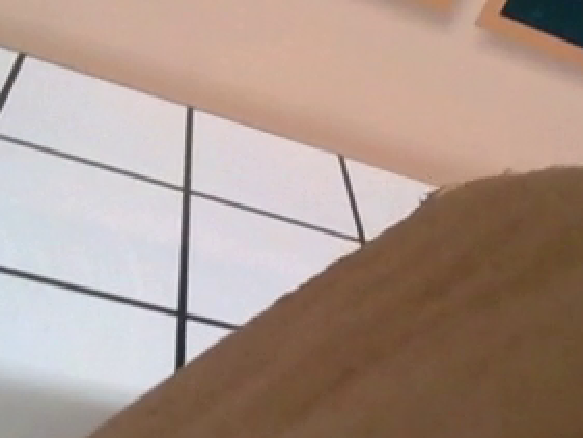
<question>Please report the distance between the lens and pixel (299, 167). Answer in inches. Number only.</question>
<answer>19.6</answer>
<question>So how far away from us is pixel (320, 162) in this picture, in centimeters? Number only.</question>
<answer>51.2</answer>
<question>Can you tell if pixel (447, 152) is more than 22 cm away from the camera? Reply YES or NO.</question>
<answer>YES</answer>
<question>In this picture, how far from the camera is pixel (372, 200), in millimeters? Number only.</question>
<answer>497</answer>
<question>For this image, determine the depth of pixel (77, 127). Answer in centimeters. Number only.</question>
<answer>43.6</answer>
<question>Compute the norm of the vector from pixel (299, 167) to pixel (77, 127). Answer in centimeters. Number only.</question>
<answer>13.2</answer>
